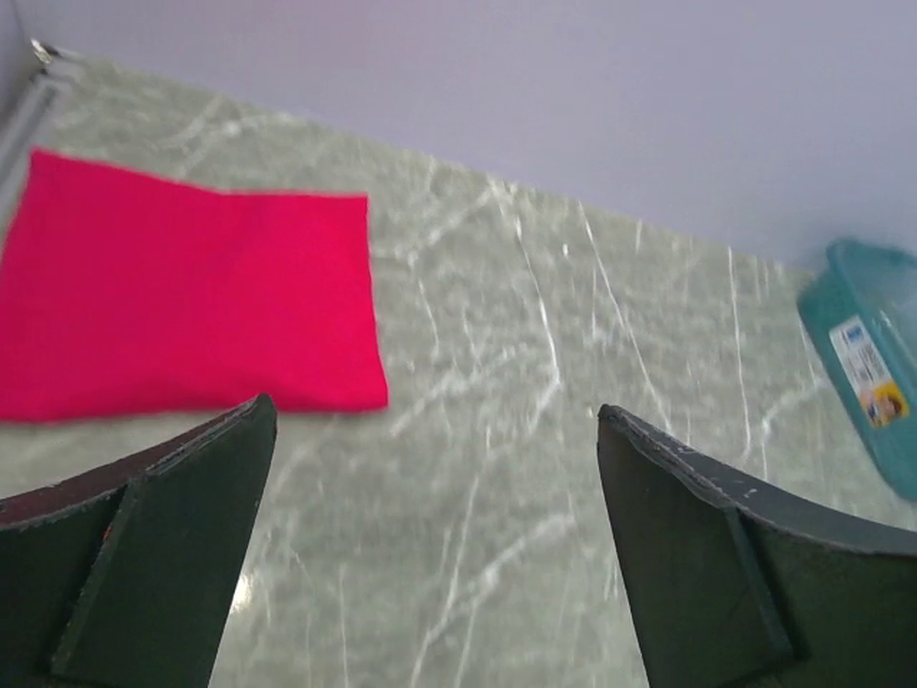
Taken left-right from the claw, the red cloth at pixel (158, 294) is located 224 mm left.
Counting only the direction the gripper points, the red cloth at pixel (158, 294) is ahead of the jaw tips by 217 mm.
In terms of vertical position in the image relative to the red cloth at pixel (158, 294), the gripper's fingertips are further down.
